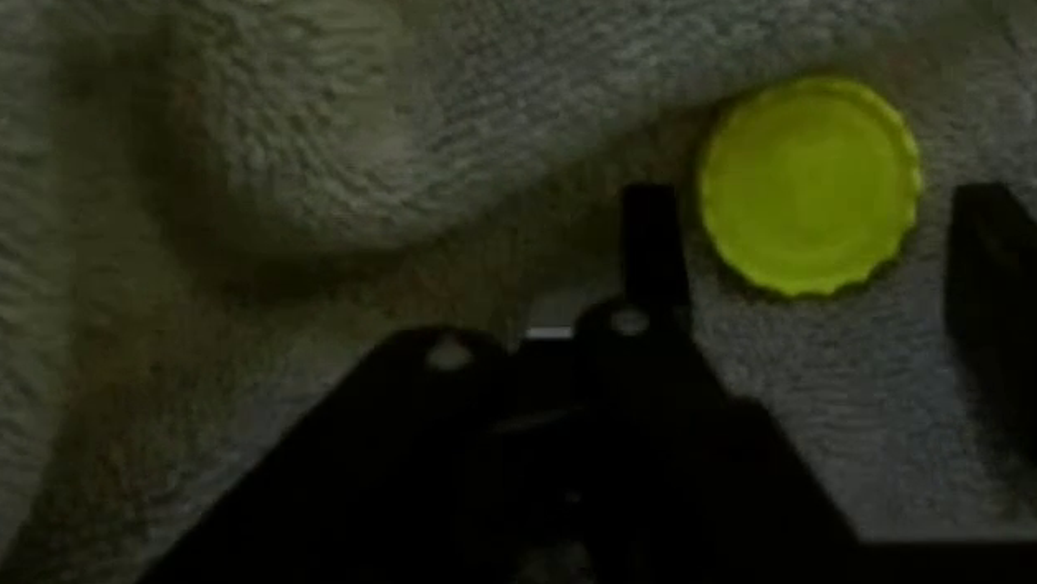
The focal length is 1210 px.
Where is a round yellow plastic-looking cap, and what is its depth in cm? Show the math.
Location: (810, 187)
Endpoints: (701, 222), (920, 153)
Apparent size = √((920 - 701)² + (222 - 153)²) = 230 px
Actual size ≈ 3.1 cm
Depth = focal length × actual size / apparent size = 1210 × 3.1 / 230 = 16.3 cm
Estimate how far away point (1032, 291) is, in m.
0.137
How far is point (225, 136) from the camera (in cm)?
12.9
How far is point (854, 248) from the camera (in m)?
0.165
